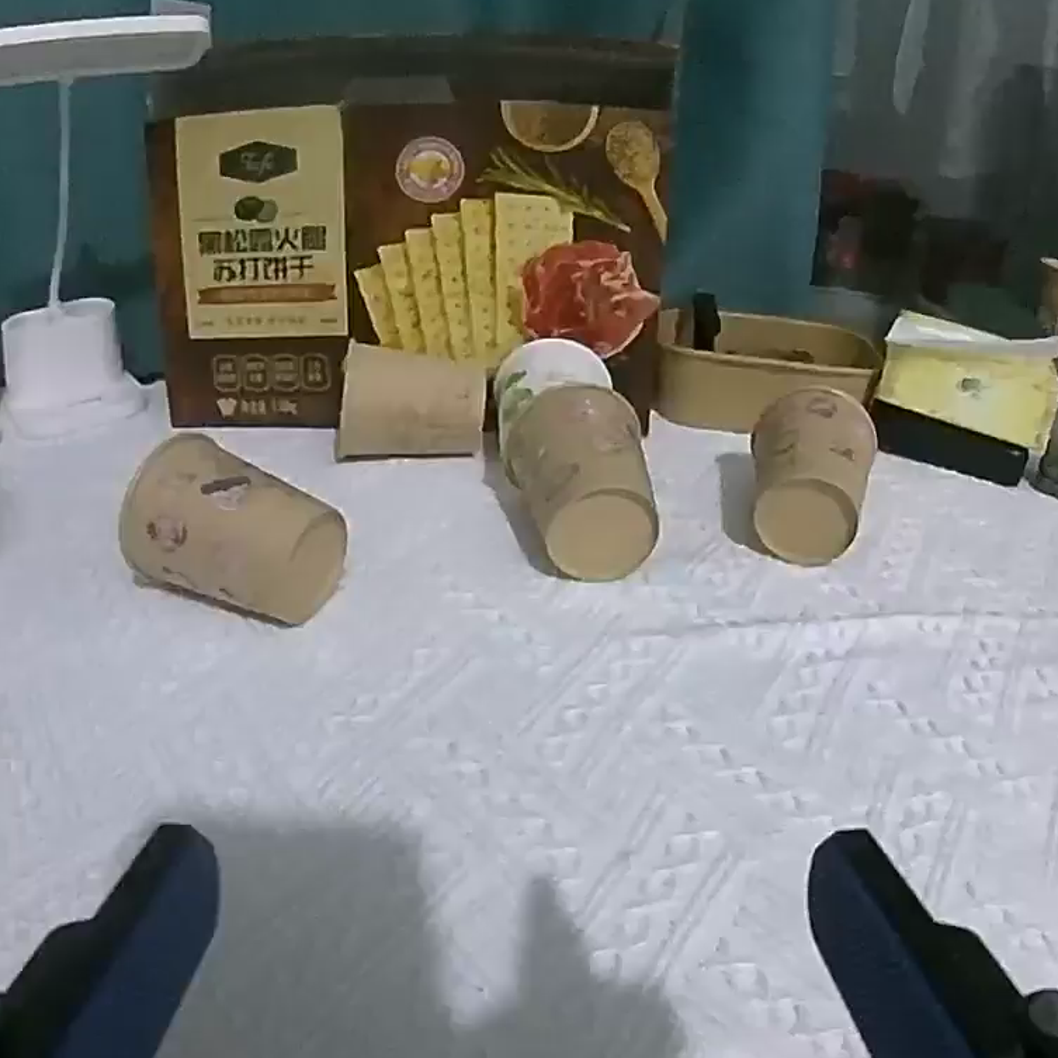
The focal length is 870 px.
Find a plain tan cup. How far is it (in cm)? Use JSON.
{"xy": [217, 527], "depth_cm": 34.6}
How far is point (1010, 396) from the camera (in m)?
0.48
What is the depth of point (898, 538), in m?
0.45
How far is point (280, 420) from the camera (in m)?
0.56
